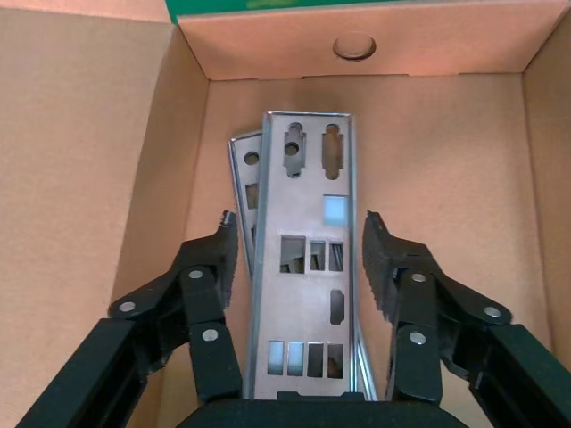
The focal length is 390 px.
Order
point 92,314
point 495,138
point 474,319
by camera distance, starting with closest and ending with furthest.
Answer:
point 474,319, point 92,314, point 495,138

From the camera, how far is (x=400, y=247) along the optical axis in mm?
138

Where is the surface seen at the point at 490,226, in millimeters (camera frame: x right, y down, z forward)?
(99, 6, 188)

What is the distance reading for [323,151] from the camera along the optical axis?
0.191 meters

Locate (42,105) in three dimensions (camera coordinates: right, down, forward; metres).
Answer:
(-0.116, -0.052, 0.184)

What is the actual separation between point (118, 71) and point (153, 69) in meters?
0.018

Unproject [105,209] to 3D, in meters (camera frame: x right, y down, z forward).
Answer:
(-0.077, -0.002, 0.165)

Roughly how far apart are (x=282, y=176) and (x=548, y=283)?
0.132m

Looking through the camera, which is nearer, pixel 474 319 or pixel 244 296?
pixel 474 319

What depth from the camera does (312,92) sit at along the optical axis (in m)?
0.222

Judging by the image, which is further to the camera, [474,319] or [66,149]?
[66,149]

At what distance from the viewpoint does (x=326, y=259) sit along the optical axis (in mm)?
174

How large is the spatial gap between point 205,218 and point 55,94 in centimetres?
9.3

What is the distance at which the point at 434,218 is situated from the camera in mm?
192

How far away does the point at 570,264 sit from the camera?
16.3cm

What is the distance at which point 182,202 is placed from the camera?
20.4cm

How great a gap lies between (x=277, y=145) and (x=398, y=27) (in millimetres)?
80

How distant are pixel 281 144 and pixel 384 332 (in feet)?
0.335

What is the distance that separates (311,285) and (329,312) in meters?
0.014

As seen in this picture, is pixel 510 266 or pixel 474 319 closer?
pixel 474 319

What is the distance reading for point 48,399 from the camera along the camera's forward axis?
0.252 ft

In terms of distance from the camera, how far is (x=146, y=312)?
105 millimetres

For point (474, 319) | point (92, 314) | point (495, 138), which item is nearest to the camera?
point (474, 319)
